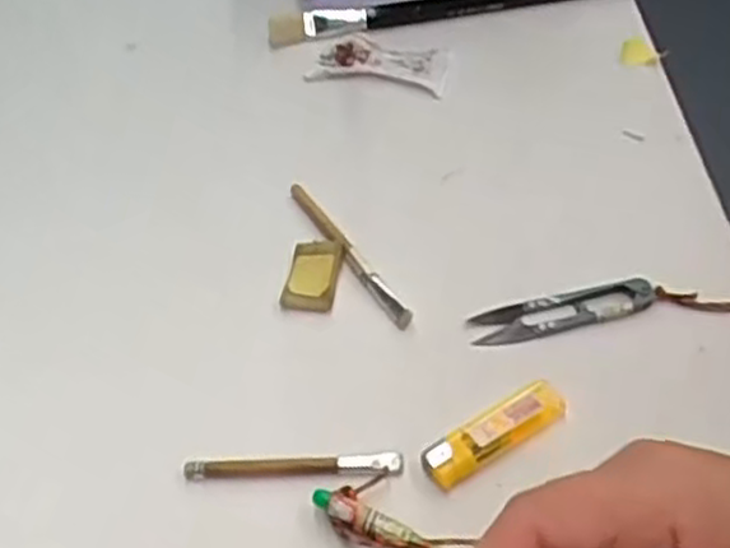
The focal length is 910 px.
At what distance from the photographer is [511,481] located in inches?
18.06

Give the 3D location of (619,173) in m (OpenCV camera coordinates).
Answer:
(0.161, -0.063, 0.586)

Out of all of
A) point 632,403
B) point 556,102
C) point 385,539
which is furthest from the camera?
point 556,102

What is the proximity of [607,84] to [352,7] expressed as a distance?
0.200m

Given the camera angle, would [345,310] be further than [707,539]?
Yes

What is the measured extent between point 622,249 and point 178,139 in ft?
1.050

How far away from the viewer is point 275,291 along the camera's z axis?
1.806 feet

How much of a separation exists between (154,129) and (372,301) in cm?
24.5

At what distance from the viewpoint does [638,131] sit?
1.970ft

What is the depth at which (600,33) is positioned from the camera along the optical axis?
656 millimetres

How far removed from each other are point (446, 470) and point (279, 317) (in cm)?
14.2

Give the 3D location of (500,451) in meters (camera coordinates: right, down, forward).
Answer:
(0.068, 0.090, 0.462)

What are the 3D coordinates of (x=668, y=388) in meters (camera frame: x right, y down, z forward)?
(0.162, 0.061, 0.495)

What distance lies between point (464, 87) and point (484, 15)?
8.7 cm

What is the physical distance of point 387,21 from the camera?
69.0cm

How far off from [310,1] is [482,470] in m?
0.417

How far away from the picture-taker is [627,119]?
605 millimetres

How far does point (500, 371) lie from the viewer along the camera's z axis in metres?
0.507

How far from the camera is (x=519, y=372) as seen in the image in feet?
1.660

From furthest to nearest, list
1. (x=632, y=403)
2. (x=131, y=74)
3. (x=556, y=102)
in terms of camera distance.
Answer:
1. (x=131, y=74)
2. (x=556, y=102)
3. (x=632, y=403)

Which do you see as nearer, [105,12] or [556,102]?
[556,102]

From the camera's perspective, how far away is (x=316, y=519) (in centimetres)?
44.6

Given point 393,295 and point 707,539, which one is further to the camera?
point 393,295
